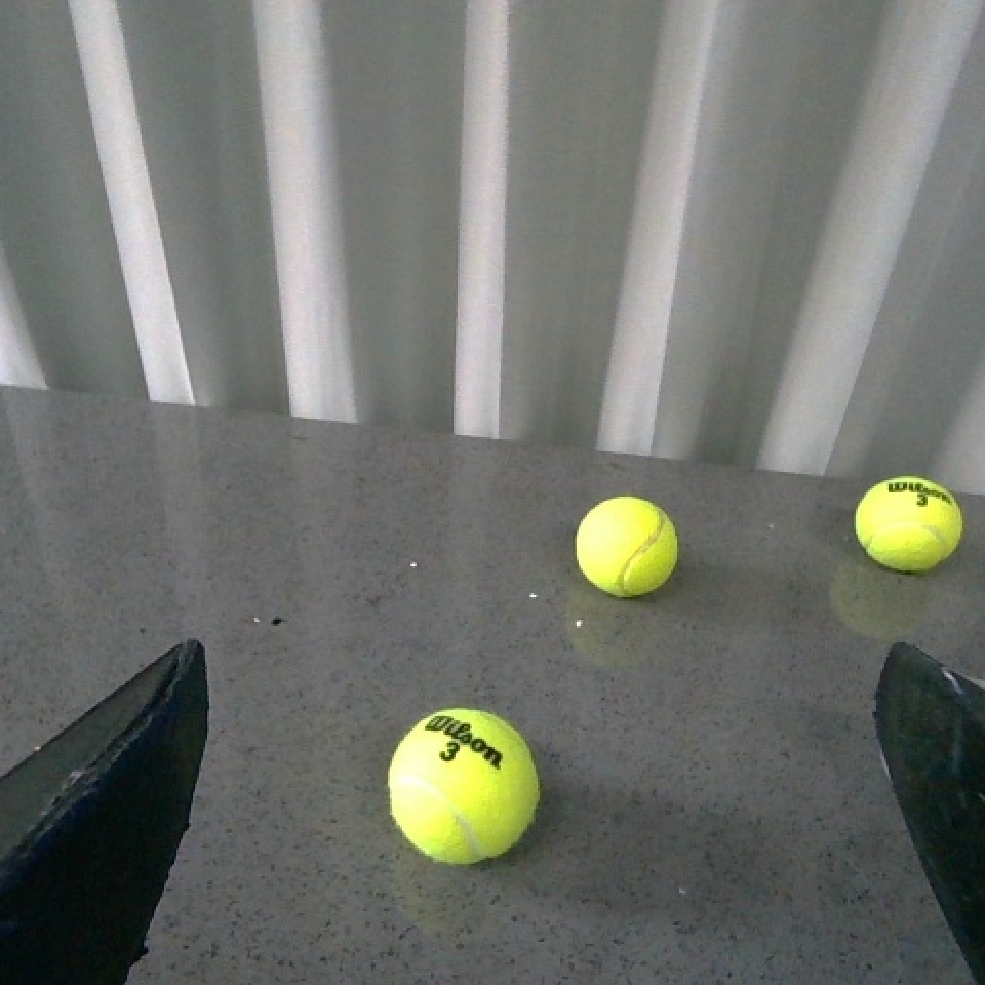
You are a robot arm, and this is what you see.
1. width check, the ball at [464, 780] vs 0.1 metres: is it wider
no
